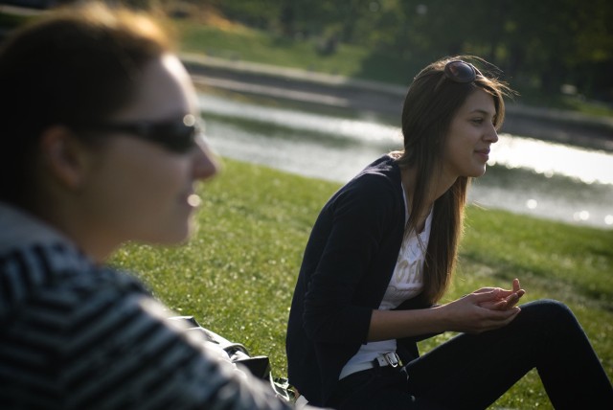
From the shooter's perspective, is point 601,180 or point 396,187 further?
point 601,180

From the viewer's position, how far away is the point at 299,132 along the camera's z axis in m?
23.8

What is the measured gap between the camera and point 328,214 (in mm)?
2943

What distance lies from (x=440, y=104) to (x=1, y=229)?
2.27 meters

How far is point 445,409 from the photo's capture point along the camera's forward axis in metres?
2.84

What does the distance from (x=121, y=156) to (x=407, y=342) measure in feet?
7.05

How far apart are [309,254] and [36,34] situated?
180 centimetres

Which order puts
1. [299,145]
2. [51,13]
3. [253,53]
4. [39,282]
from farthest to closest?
[253,53]
[299,145]
[51,13]
[39,282]

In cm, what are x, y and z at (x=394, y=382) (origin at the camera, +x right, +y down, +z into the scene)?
(34, 69, 293)

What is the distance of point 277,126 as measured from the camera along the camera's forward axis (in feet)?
79.1

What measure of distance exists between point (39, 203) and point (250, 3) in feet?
196

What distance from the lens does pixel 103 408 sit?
1.17m

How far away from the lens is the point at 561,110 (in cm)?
4688

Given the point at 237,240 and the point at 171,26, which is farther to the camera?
the point at 237,240

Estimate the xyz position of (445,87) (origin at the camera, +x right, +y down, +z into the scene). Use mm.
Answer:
(592, -498, 3203)

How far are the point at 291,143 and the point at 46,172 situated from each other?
20.1 meters

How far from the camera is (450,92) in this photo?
3.21 metres

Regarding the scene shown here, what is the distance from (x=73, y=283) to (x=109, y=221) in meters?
0.24

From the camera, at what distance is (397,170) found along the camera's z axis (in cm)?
306

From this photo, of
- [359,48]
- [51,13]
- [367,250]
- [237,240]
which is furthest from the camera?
[359,48]

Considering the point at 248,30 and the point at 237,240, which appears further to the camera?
the point at 248,30

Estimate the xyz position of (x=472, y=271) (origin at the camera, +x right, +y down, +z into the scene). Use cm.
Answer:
(190, 76, 864)

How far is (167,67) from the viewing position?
1.42 metres
